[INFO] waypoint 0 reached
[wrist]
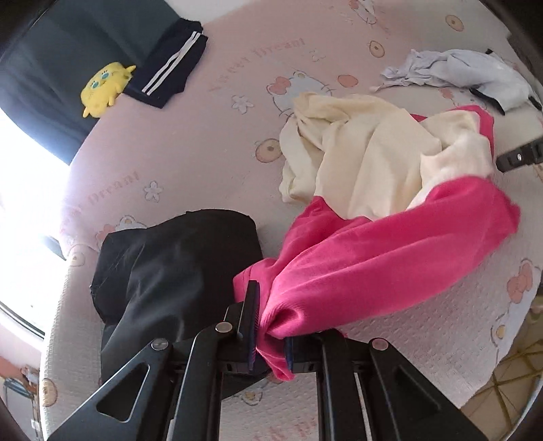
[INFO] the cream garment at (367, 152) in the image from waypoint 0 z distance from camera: 23.9cm
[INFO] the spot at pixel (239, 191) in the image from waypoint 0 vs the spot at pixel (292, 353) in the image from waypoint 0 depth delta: 39.9cm
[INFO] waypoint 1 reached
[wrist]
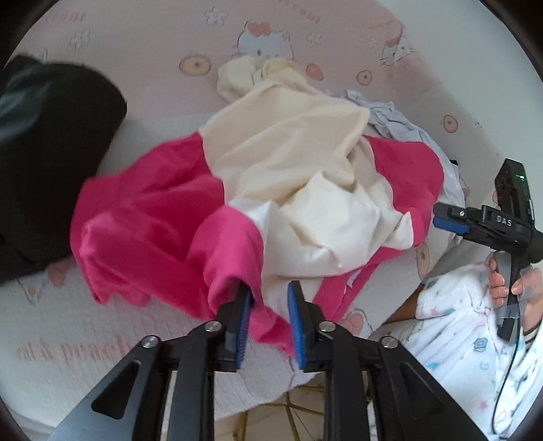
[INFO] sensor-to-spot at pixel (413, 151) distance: 33.3cm
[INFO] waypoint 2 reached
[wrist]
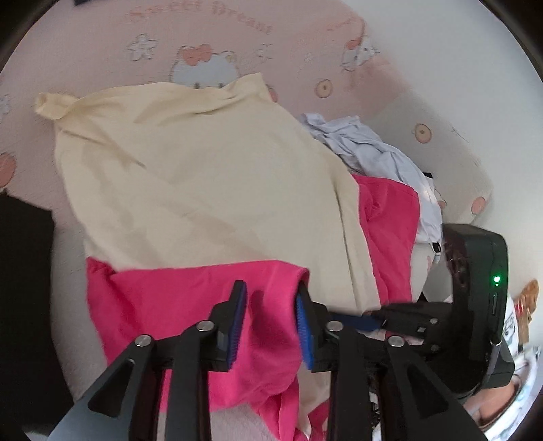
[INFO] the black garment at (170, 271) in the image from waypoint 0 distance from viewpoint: 18.2cm
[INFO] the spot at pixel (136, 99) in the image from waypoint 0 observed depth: 37.2cm
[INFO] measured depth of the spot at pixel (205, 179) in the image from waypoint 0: 46.9cm
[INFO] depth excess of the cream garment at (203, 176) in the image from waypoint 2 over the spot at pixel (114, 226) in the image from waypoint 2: 8.8cm
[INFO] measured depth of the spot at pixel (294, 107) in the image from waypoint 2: 53.2cm
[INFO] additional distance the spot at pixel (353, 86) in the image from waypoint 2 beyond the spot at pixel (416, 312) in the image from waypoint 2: 39.0cm
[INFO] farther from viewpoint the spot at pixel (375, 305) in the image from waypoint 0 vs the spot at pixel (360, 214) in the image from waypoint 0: the spot at pixel (360, 214) in the image from waypoint 0
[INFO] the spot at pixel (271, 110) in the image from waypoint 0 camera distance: 45.4cm
